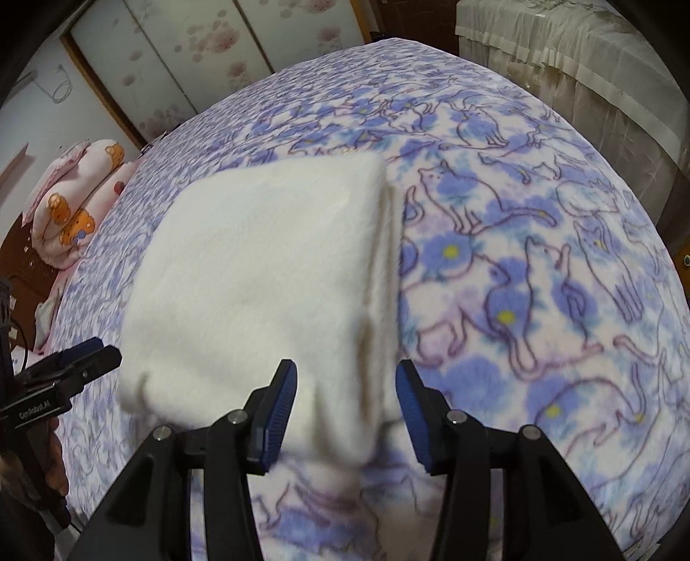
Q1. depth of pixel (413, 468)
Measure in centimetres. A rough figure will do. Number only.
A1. 15

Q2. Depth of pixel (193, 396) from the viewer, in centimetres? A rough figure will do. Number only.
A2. 16

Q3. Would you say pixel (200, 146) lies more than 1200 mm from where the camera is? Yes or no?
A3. no

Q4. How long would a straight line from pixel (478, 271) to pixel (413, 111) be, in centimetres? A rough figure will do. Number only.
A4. 31

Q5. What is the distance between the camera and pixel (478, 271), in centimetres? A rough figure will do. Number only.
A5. 19

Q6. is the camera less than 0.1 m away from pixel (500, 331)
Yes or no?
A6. no

